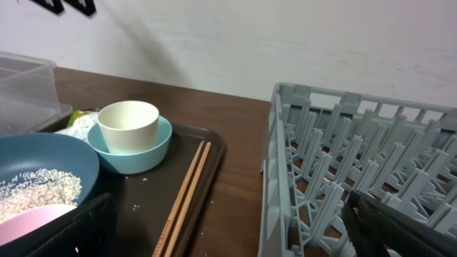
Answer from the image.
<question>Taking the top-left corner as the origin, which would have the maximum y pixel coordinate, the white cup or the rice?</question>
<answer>the rice</answer>
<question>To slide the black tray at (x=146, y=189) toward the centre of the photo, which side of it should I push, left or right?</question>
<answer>left</answer>
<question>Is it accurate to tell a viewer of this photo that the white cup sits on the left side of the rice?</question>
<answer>no</answer>
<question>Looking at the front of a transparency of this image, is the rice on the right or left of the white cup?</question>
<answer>left</answer>
